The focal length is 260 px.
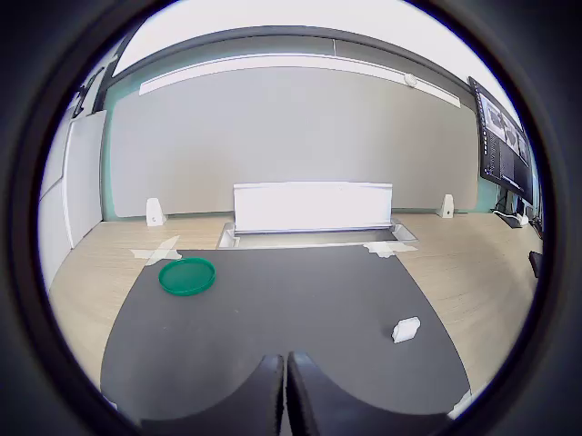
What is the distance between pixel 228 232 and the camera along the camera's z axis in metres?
0.47

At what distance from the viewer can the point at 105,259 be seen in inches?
13.23

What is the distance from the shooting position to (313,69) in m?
0.40

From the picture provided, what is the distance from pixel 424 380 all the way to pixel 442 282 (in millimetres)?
187

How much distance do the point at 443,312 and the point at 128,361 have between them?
1.222ft

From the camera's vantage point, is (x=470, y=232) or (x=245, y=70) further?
(x=470, y=232)

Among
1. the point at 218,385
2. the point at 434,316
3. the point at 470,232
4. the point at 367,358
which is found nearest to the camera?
the point at 218,385

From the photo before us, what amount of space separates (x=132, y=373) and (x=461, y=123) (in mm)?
794

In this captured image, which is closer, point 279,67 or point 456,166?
point 279,67

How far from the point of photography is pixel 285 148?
46.2 cm

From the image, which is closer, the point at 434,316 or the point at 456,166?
the point at 434,316

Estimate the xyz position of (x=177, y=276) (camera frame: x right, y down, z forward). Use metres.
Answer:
(-0.161, 0.071, 0.317)

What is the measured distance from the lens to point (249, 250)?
398 mm

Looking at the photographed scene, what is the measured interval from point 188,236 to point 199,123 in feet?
0.71

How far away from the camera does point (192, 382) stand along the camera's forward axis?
0.16 m

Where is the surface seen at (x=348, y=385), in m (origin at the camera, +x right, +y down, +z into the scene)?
(0.047, 0.138, 0.169)

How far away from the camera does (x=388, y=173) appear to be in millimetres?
494

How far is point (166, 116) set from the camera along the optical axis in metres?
0.41

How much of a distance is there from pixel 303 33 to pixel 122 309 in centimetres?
58.3

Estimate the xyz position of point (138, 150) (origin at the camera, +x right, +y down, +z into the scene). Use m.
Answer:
(-0.339, -0.165, 0.428)

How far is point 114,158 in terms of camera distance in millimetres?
423

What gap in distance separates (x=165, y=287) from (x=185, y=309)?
0.05 m

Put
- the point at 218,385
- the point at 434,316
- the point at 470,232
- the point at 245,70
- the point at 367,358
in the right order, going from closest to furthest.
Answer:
1. the point at 218,385
2. the point at 367,358
3. the point at 434,316
4. the point at 245,70
5. the point at 470,232
